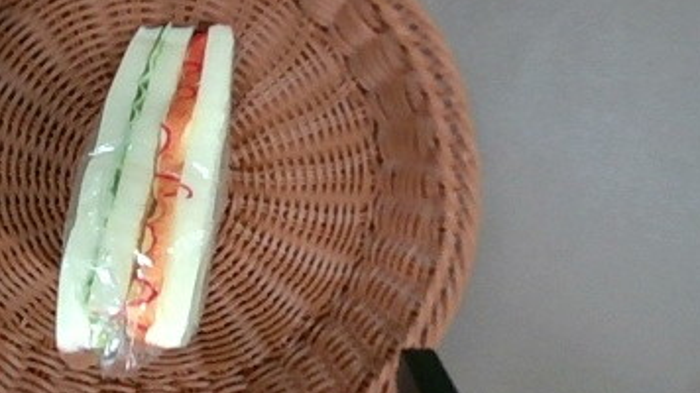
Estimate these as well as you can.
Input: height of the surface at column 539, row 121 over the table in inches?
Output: Its height is 0.0 in.
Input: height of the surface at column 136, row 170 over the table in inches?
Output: It's 3.4 in up.
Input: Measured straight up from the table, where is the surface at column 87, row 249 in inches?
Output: It's 4.3 in up.
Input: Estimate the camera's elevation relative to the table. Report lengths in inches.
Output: It's 14.9 in up.
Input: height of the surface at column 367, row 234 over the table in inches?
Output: It's 0.7 in up.
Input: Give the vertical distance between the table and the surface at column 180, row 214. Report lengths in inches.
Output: It's 3.9 in up.
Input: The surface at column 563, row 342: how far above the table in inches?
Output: Its height is 0.0 in.
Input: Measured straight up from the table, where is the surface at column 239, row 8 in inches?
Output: It's 0.6 in up.
